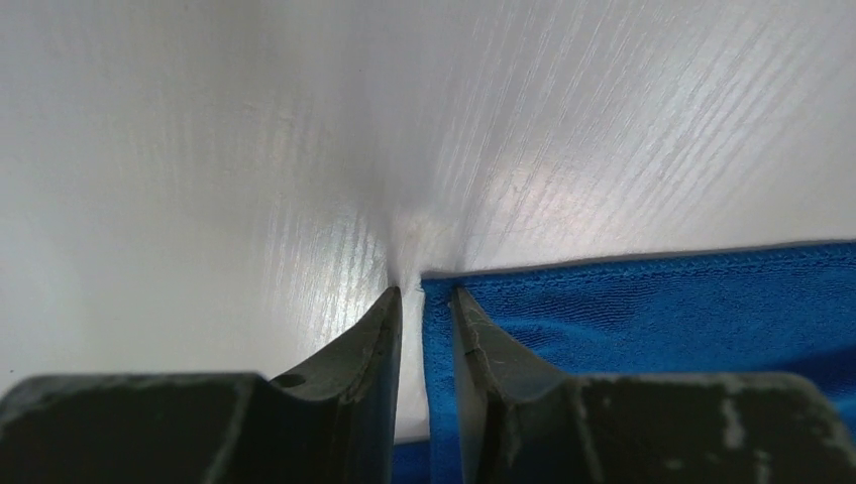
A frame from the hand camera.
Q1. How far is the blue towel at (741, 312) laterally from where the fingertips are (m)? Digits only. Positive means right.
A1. +0.116

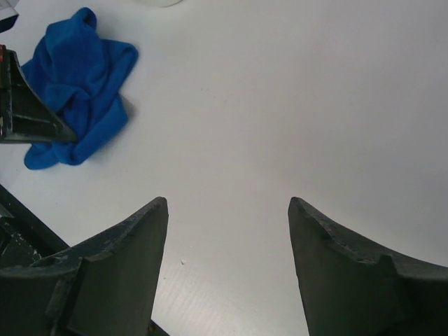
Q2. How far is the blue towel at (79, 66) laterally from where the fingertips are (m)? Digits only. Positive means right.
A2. -0.222

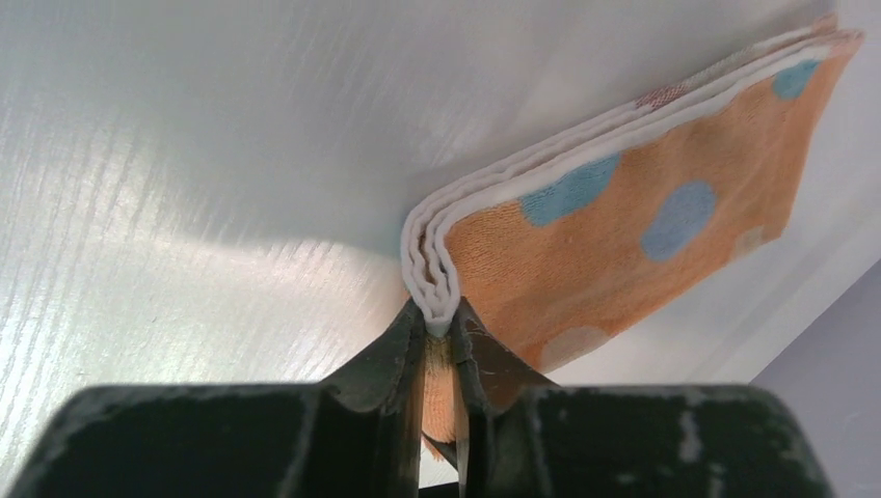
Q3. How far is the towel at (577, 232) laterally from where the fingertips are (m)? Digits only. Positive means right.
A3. +0.057

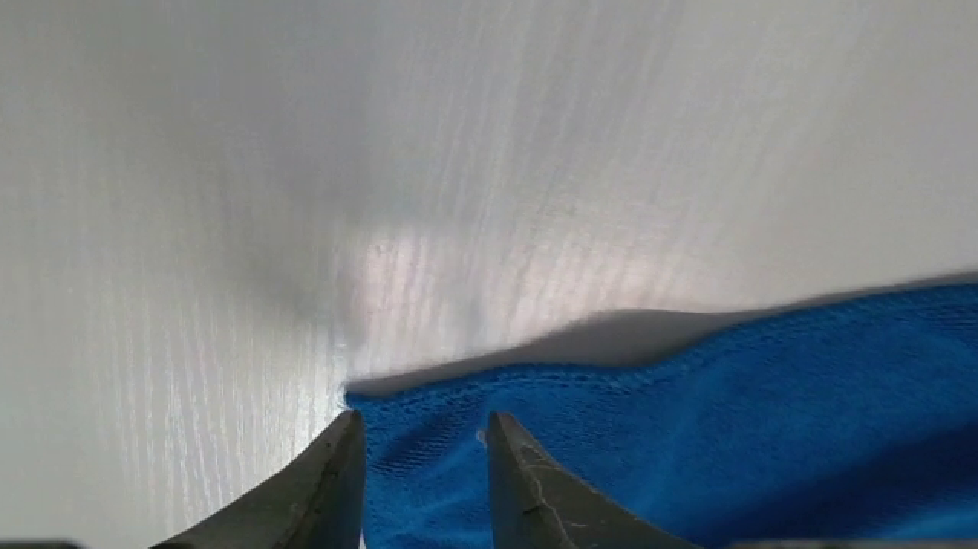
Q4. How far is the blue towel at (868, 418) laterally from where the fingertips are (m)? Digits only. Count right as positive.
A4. +0.122

